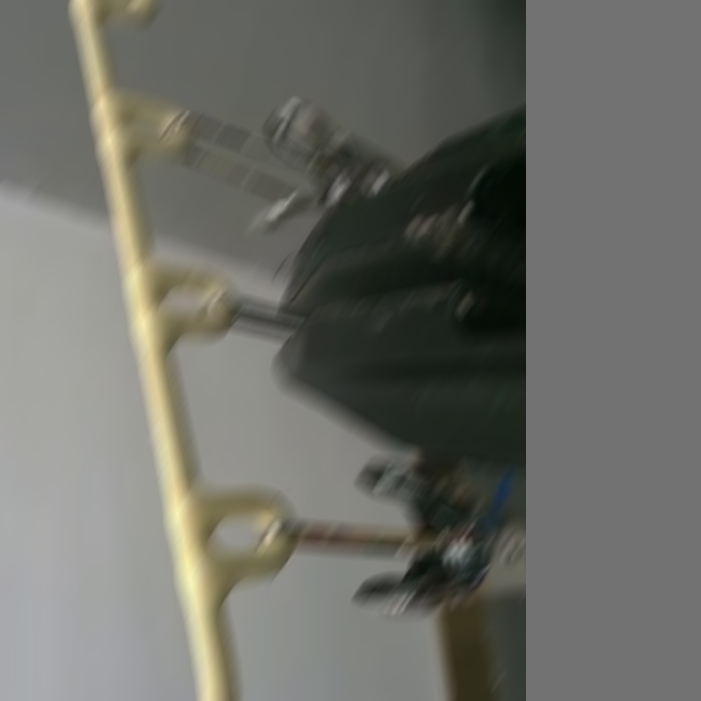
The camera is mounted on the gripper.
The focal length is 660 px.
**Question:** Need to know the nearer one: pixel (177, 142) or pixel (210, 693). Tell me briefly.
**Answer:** Comparing pixel (177, 142) with pixel (210, 693), the nearer to the camera is pixel (210, 693).

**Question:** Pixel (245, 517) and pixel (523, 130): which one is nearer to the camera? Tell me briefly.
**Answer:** Out of pixel (245, 517) and pixel (523, 130), closest to the camera is pixel (523, 130).

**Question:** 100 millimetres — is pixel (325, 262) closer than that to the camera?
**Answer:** yes

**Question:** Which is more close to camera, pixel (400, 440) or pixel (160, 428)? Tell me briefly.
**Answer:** Between pixel (400, 440) and pixel (160, 428), the one more in the foreground is pixel (400, 440).

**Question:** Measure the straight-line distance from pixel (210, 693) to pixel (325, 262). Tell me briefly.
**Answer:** Straight-line distance, pixel (210, 693) to pixel (325, 262): 66 millimetres.

